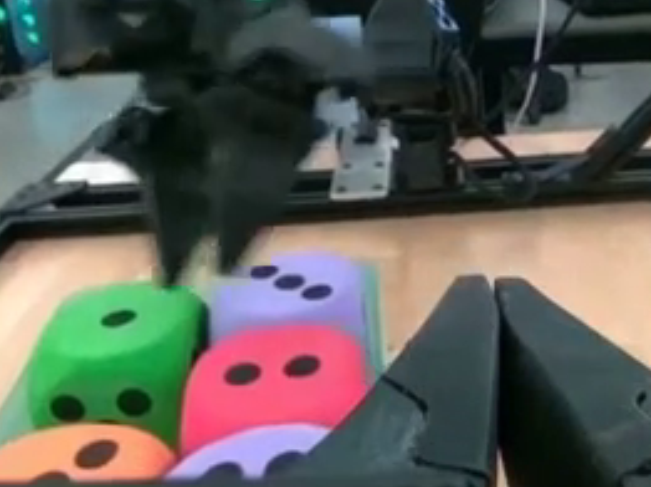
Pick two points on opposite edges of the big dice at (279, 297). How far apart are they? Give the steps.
Actual size ≈ 8.2 cm
Edges: (215, 297), (366, 299)
Size in pixels = √((366 − 215)² + (299 − 297)²) = 151 px
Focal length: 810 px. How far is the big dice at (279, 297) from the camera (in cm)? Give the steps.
Depth = focal length × actual size ÷ size in pixels = 810 × 8.2 ÷ 151 = 44.0 cm
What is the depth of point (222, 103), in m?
0.340
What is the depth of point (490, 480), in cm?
6.1
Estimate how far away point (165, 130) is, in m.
0.398
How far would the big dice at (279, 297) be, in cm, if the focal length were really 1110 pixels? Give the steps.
Depth = focal length × actual size ÷ size in pixels = 1110 × 8.2 ÷ 151 = 60.3 cm
